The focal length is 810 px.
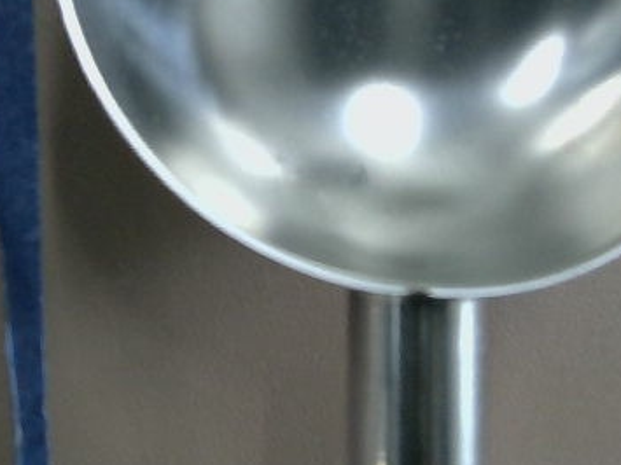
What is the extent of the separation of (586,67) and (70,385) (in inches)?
4.18

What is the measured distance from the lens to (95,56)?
112mm

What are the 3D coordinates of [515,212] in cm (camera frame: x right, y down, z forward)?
(3.1, -0.3, 12.3)

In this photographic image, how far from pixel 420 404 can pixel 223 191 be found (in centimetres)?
4.1

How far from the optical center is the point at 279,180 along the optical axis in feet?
0.394

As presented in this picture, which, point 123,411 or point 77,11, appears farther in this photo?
point 123,411

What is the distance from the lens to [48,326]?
0.482ft

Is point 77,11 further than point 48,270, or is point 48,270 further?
point 48,270

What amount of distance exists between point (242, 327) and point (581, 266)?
63mm

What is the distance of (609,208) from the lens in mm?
124

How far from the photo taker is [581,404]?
0.559 ft

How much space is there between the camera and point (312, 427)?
0.160 m

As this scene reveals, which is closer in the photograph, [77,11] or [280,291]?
[77,11]

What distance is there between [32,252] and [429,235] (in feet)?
0.237

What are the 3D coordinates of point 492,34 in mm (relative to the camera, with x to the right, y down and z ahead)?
(30, -33, 134)

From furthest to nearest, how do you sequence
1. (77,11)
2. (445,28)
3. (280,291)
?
(280,291), (445,28), (77,11)

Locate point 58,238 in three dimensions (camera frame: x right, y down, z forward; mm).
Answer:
(-46, 1, 144)

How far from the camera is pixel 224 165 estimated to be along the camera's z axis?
0.119 meters

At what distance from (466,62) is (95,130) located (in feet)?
0.214

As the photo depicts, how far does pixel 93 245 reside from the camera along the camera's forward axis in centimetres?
14.6

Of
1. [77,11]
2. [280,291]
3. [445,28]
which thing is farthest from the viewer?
[280,291]

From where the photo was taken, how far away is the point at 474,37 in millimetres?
133

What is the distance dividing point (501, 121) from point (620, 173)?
1.9 centimetres
